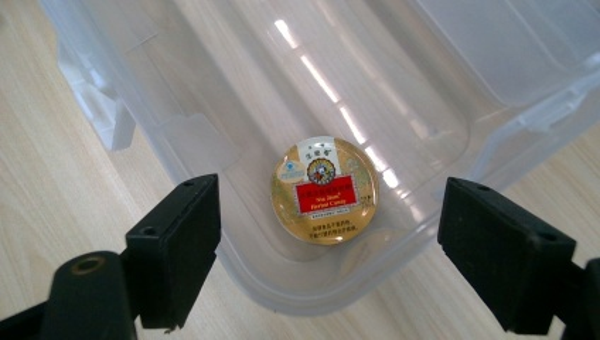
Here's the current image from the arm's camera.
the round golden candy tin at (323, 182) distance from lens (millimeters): 199
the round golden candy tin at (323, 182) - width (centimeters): 6.8
